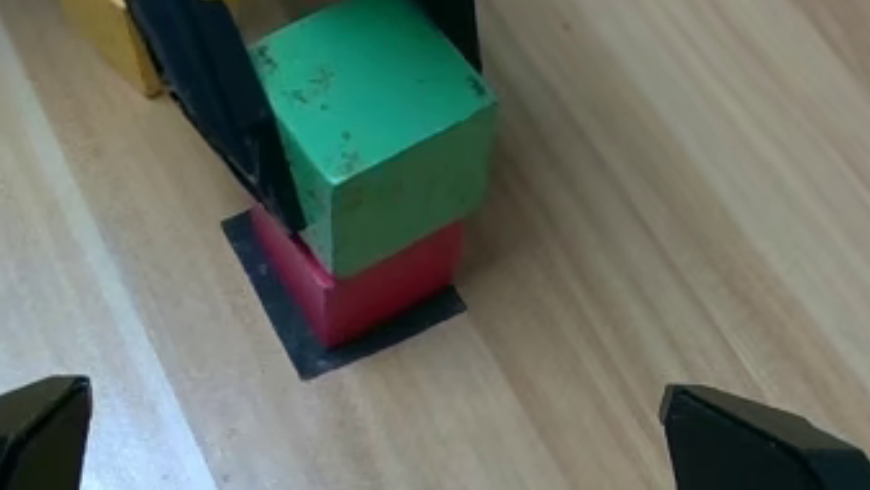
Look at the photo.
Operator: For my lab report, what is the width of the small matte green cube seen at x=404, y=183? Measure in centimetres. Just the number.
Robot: 4.3
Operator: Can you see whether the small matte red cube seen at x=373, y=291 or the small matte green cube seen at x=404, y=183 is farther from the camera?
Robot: small matte red cube
